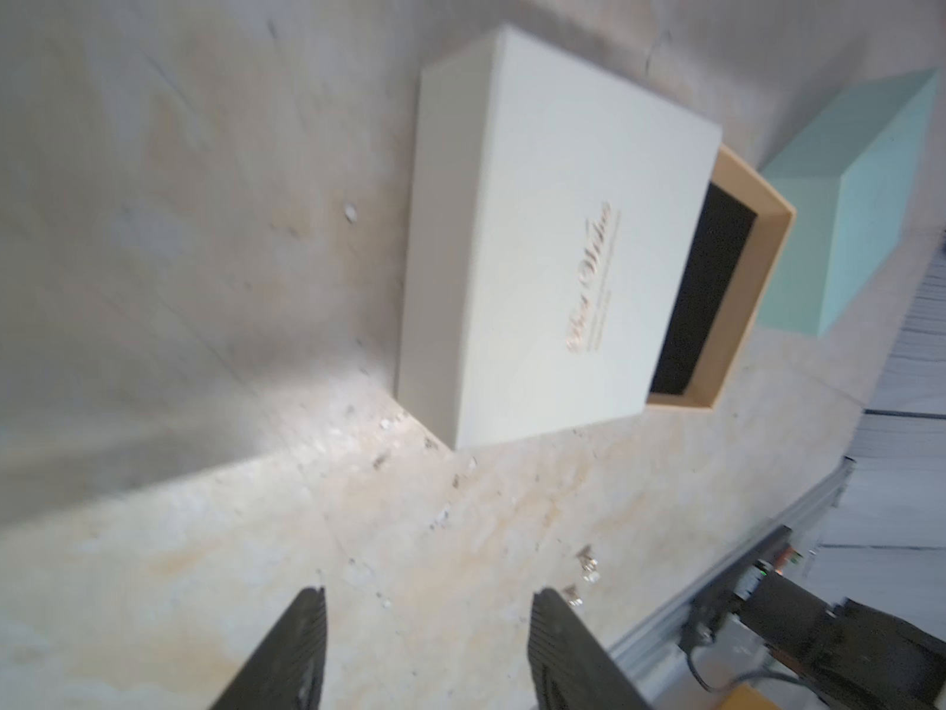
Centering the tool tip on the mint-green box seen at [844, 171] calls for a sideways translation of 19 cm right.
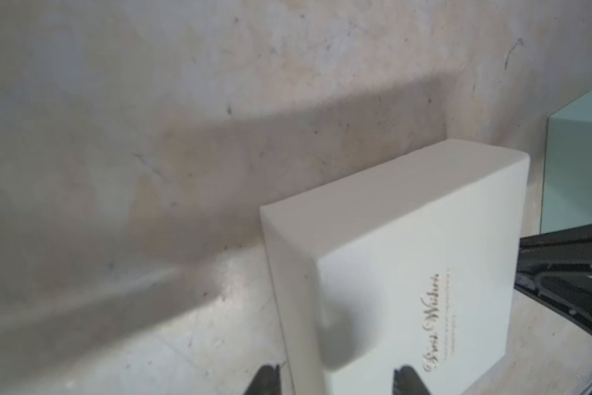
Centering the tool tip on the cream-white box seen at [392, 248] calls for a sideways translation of 2 cm right.
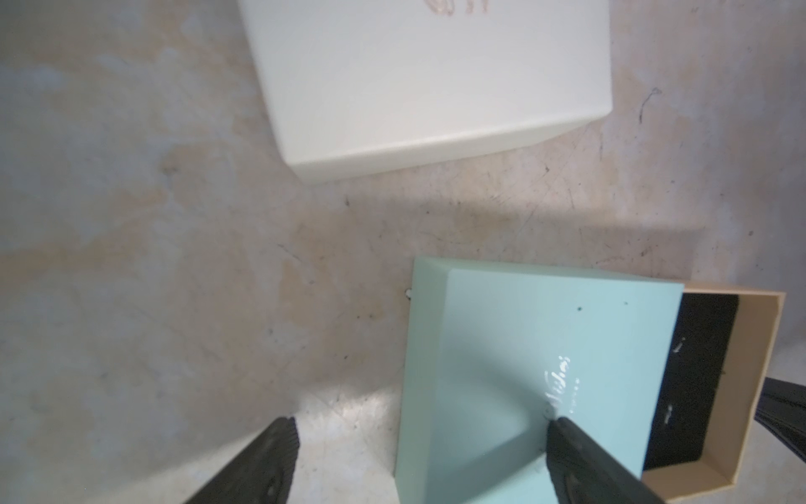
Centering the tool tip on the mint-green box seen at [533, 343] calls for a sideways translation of 4 cm right.
